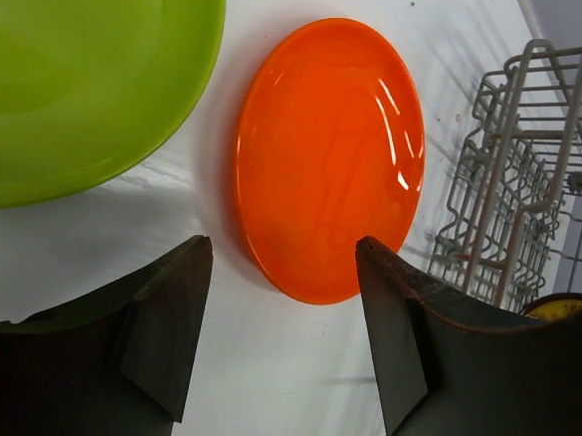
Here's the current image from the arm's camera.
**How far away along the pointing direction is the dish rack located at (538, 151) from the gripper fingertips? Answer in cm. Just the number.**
25.7

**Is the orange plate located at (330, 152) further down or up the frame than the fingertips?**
up

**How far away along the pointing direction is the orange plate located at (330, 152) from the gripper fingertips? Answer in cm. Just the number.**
7.7

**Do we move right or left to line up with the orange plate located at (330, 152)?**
right

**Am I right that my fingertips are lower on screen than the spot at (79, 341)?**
no

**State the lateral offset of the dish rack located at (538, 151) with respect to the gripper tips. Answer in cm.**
right: 29.5

